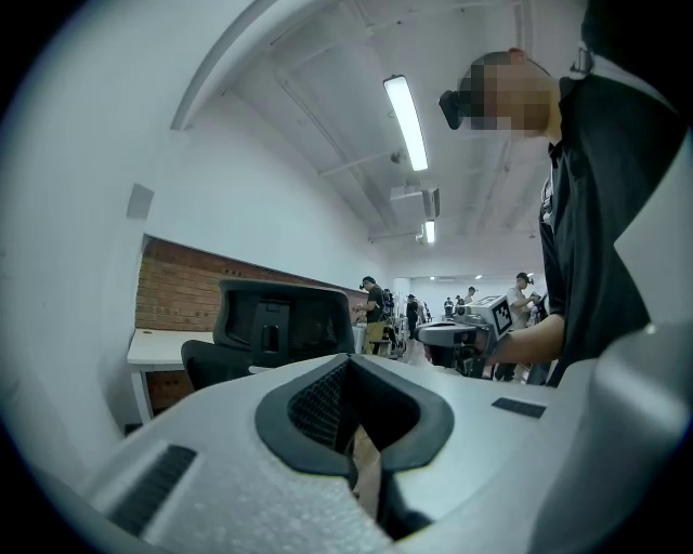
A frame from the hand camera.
Query: Of the two, pixel (353,216) and pixel (408,131), which one is farther back?
Result: pixel (353,216)
Query: How far away from the viewer does pixel (288,226) sit?
Result: 6.3 feet
Query: Are the camera and pixel (350,159) separated by more than 10 feet?
Result: no
Query: Say the depth of pixel (367,197).
Result: 10.0 feet
